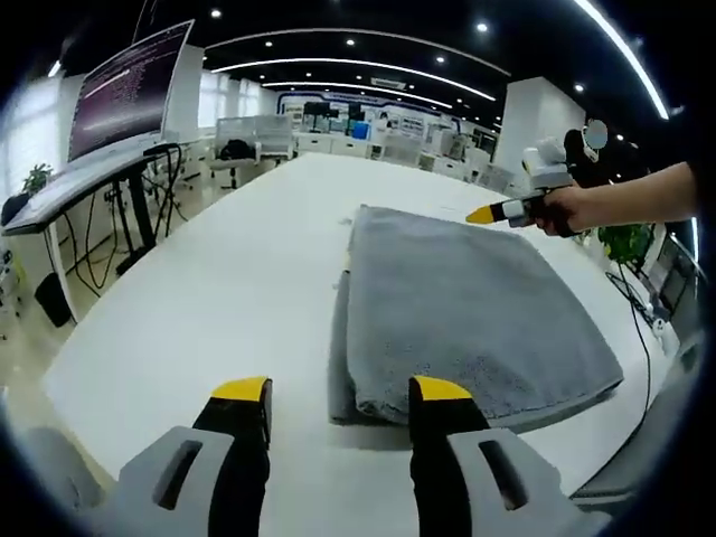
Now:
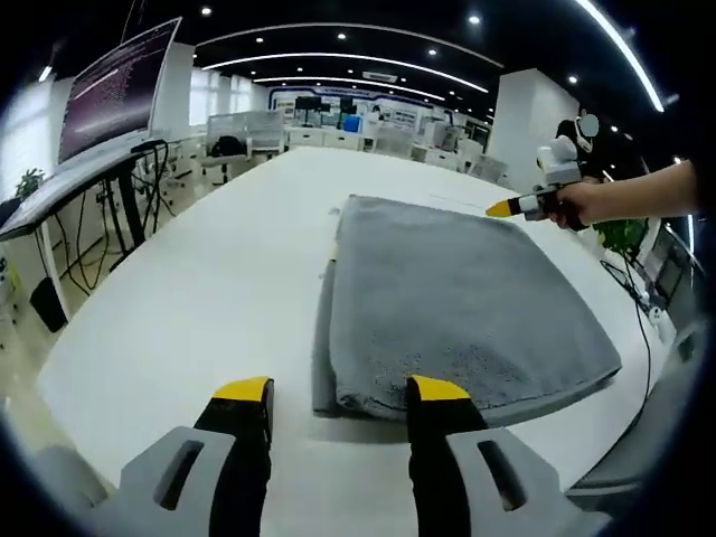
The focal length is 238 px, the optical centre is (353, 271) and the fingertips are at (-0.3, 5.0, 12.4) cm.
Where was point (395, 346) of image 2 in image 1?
[407, 356]
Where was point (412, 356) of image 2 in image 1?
[422, 366]
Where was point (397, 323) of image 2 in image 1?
[409, 334]
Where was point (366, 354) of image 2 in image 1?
[380, 364]
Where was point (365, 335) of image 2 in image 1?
[379, 345]
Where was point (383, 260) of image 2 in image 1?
[394, 271]
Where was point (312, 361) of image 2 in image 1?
[328, 369]
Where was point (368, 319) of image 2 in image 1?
[381, 329]
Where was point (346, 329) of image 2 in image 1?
[361, 339]
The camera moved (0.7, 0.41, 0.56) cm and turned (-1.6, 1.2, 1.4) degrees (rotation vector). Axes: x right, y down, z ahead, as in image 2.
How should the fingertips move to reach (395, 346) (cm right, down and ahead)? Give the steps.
Match in image 1: (407, 356)
Lens distortion: small
Corrected for the turn = (407, 356) rotated by (1.6, -1.2, -1.4) degrees = (403, 347)
Parallax in x = 403 - 395 = 8 px, too small to triangulate
Estimated depth ≈ 15.1 cm
Right of the camera ≈ 2.8 cm
Down from the camera ≈ 5.0 cm
Offset = (right, down, depth) - fingertips = (2.8, 5.0, 15.1) - (-0.3, 5.0, 12.4) = (3.1, 0.0, 2.7) cm
Is that point where the fingertips would close? no
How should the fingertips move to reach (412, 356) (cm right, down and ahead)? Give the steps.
Match in image 1: (422, 366)
Lens distortion: small
Corrected for the turn = (422, 366) rotated by (1.6, -1.2, -1.4) degrees = (418, 356)
Parallax in x = 418 - 412 = 6 px, too small to triangulate
Estimated depth ≈ 14.5 cm
Right of the camera ≈ 3.9 cm
Down from the camera ≈ 5.6 cm
Offset = (right, down, depth) - fingertips = (3.9, 5.6, 14.5) - (-0.3, 5.0, 12.4) = (4.2, 0.6, 2.1) cm
Is that point where the fingertips would close? no
